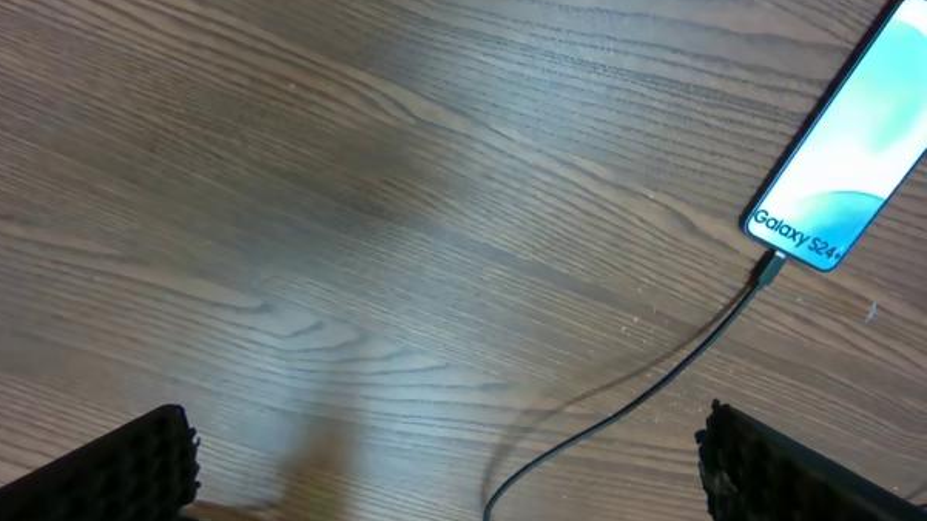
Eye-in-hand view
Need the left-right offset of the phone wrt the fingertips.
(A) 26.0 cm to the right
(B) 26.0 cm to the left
A
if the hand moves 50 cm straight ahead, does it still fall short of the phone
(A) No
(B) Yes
A
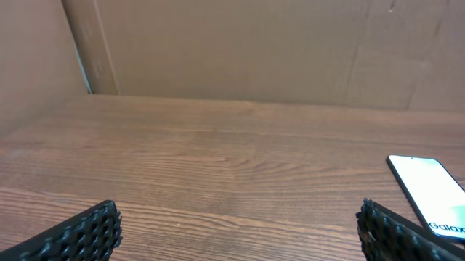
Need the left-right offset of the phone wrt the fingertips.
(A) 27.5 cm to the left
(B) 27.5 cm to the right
B
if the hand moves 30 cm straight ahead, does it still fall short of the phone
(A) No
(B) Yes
A
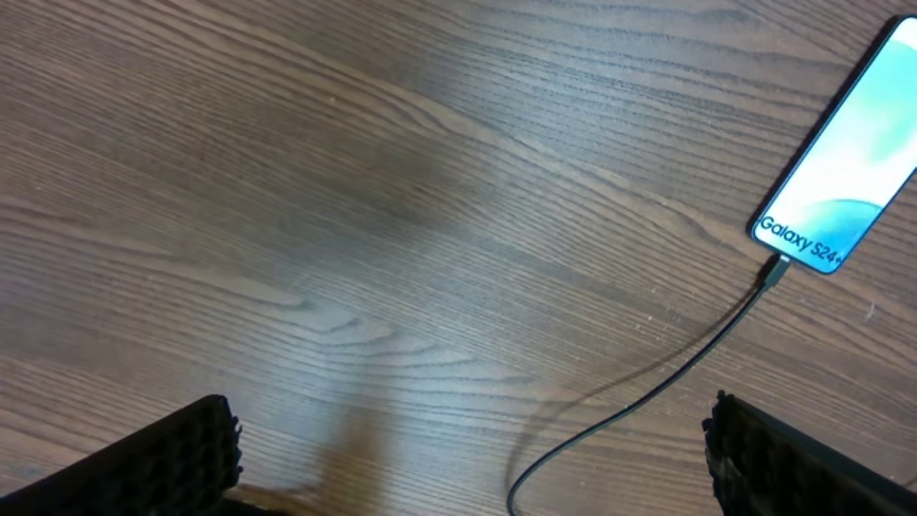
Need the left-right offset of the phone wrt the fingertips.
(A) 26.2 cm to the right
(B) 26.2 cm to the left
A
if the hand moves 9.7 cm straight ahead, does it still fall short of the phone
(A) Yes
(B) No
A
